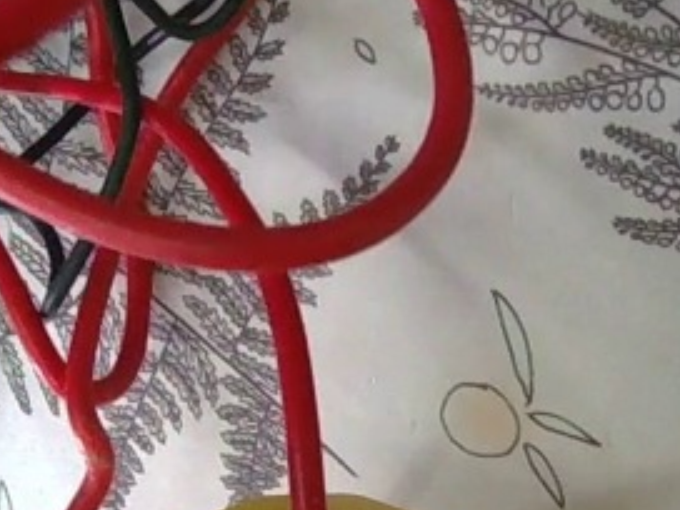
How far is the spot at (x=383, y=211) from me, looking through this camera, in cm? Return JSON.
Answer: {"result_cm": 7.0}
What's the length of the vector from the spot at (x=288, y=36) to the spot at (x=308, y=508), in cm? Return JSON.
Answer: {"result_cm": 5.2}
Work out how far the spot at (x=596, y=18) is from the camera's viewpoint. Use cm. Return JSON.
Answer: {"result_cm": 9.5}
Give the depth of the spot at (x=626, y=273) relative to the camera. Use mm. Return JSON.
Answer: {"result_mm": 97}
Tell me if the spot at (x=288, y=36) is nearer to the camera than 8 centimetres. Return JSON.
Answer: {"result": false}
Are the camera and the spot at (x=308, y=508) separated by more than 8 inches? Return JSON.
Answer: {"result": false}
